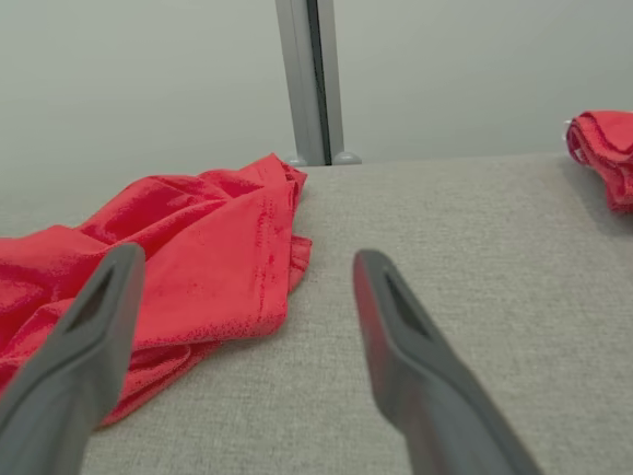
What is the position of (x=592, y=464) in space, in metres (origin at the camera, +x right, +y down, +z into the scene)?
(0.093, 0.077, 0.191)

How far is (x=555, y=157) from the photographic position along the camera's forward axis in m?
0.404

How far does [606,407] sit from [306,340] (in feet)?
0.391

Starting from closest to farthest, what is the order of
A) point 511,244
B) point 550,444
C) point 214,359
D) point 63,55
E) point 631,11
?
point 550,444 → point 214,359 → point 511,244 → point 631,11 → point 63,55

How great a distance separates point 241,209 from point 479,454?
0.757 feet

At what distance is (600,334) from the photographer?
0.240m

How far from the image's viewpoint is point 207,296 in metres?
0.252

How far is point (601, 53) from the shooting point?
24.57 inches

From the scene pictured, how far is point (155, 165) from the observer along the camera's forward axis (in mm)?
762

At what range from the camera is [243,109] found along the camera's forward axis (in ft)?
2.315

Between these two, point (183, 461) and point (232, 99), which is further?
point (232, 99)

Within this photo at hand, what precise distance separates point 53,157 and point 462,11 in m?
0.604

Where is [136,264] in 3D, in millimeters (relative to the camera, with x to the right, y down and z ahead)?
(-34, 5, 97)

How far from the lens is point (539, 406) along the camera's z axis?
211mm

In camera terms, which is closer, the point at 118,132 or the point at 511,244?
the point at 511,244

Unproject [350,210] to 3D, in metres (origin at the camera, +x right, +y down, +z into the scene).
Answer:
(0.021, -0.018, 0.352)

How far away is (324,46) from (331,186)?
1.082 ft

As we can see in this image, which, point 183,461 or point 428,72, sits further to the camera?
point 428,72

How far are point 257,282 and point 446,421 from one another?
19.1 cm

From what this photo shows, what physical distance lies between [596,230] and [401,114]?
1.363 ft

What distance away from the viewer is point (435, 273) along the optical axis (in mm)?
284

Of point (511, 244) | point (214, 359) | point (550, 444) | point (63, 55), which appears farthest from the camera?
point (63, 55)

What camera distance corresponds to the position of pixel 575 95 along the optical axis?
653mm
